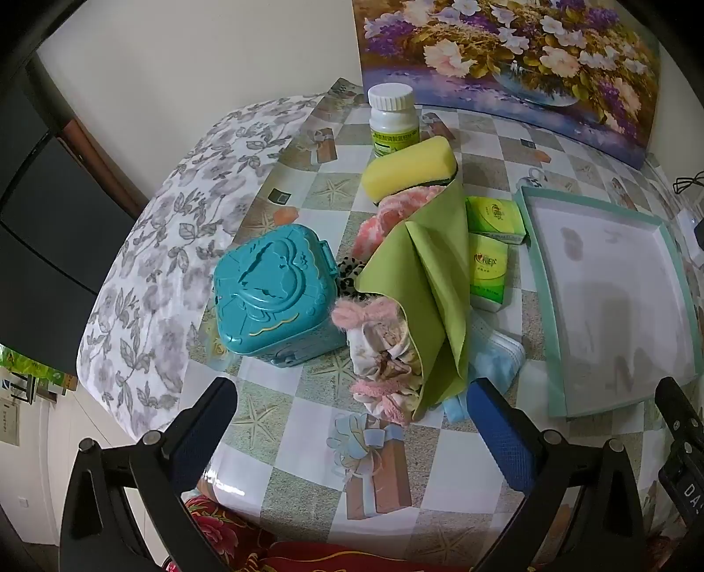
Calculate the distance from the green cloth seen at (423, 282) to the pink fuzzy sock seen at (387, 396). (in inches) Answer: 3.2 inches
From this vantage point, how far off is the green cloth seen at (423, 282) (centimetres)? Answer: 17.4 centimetres
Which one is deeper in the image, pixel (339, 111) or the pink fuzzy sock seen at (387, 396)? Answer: Pixel (339, 111)
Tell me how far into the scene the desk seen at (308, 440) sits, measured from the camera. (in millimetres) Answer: 199 millimetres
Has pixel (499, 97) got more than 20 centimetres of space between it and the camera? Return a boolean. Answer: True
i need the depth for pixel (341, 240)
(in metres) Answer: 0.275 metres
